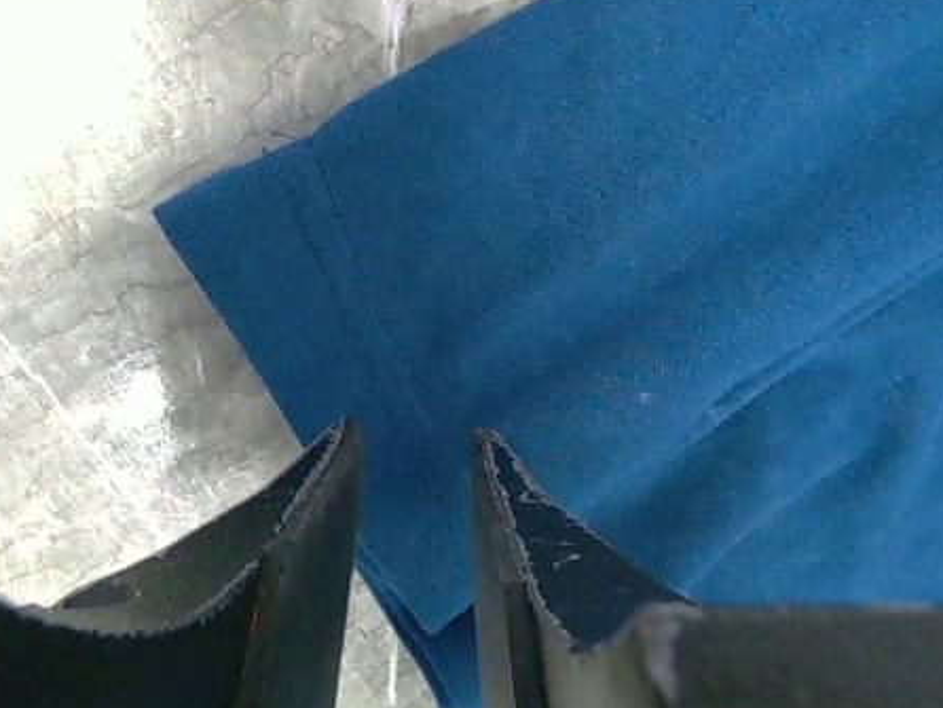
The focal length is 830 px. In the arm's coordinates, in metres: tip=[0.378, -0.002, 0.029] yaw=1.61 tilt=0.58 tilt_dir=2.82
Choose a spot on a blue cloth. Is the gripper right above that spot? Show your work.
Blue cloth: pixel (747, 227)
Where the gripper would land: (400, 416)
Offset right in the picture ≈ 0.069 m
Offset up in the picture ≈ 0.035 m
Picture right, in the arm's axes = (cos(yaw), sin(yaw)) = (cos(1.61), sin(1.61)) = (-0.039, 0.999)
Picture up, in the arm's axes = (-sin(yaw), cos(yaw)) = (-0.999, -0.039)
Move = offset right × picture right + offset up × picture up = 0.069 × (-0.039, 0.999) + 0.035 × (-0.999, -0.039) = (-0.038, 0.068) m
New position = tip + move = (0.378, -0.002) + (-0.038, 0.068) = (0.340, 0.066) m
Length of the move = √((-0.038)² + 0.068²) = 0.078 m
Lined up (within 0.02 m)? 0.078 ≥ 0.02, so no
